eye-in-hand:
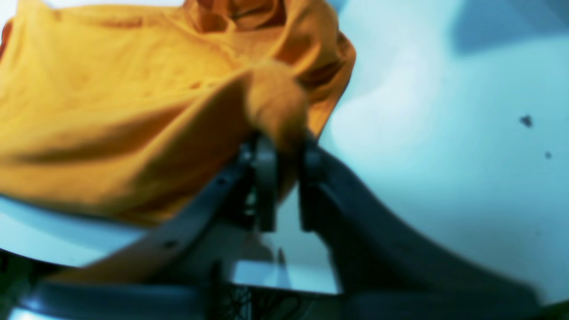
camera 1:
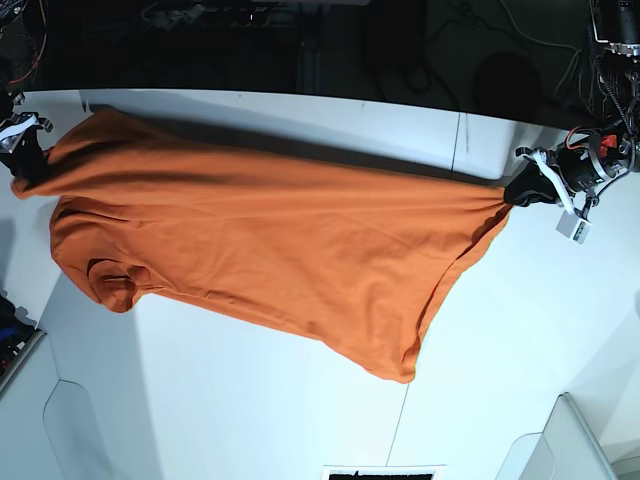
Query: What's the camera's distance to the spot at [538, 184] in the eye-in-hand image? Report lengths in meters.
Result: 0.186 m
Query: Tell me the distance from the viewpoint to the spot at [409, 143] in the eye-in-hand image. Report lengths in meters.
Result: 0.208 m
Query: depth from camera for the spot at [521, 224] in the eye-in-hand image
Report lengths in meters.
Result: 0.183 m
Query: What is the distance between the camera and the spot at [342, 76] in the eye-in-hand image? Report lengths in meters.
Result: 0.220 m
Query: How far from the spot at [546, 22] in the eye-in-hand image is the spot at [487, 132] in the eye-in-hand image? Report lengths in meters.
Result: 0.114 m
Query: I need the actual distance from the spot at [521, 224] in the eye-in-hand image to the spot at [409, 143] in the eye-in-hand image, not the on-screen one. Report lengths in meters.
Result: 0.101 m
